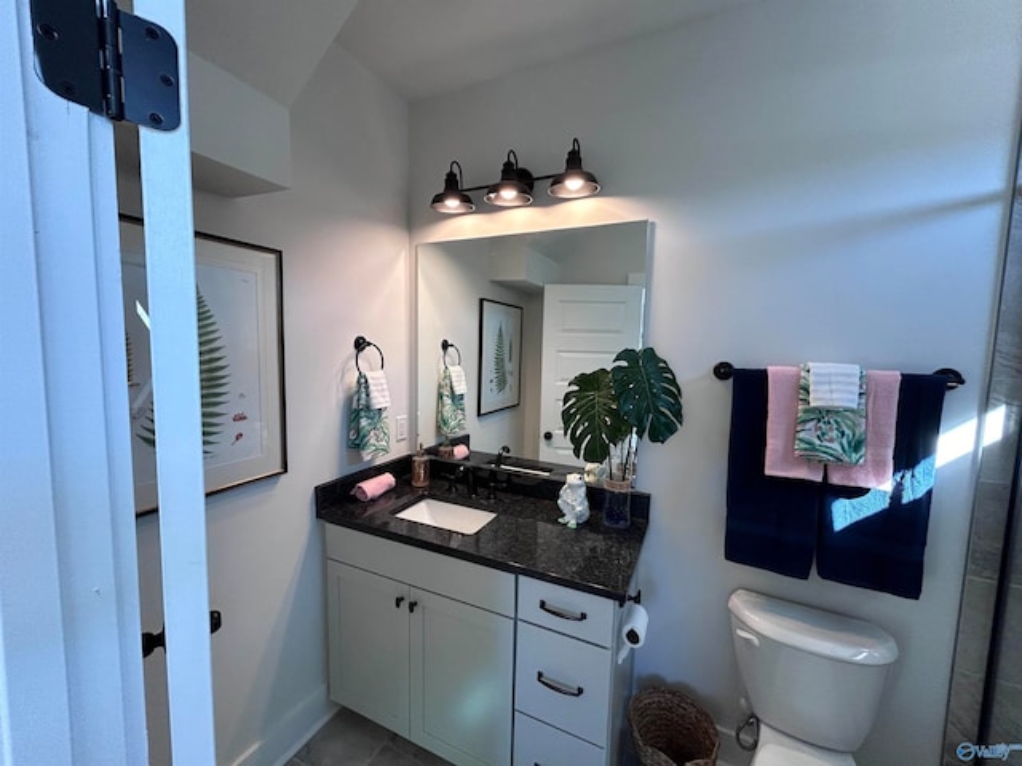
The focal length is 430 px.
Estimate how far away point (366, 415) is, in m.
1.77
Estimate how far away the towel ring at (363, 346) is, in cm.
180.9
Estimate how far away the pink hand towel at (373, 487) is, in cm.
183.9
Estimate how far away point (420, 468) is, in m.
2.01
